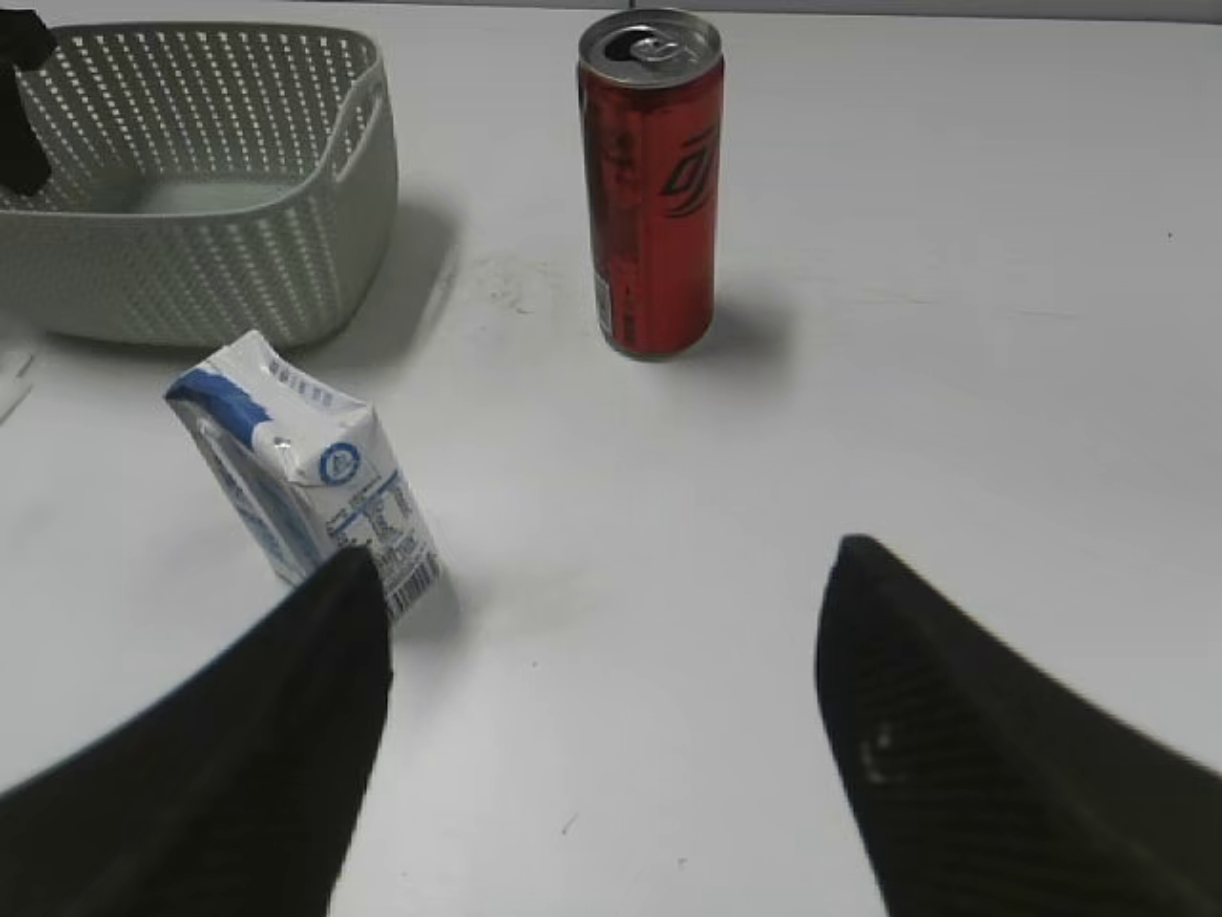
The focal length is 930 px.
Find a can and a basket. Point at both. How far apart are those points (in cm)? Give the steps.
Can: at (652, 67), depth ~ 32.5 cm
Basket: at (277, 119), depth ~ 50.7 cm
Difference in the image plane ~ 19.8 cm
Depth difference = 50.7 - 32.5 = 18.2 cm
Total distance = sqrt(difference in the image plane**2 + depth difference**2) = sqrt(19.8**2 + 18.2**2) = 26.9 cm
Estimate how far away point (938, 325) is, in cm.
42.8
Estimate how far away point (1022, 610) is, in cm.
33.2
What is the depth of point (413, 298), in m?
0.462
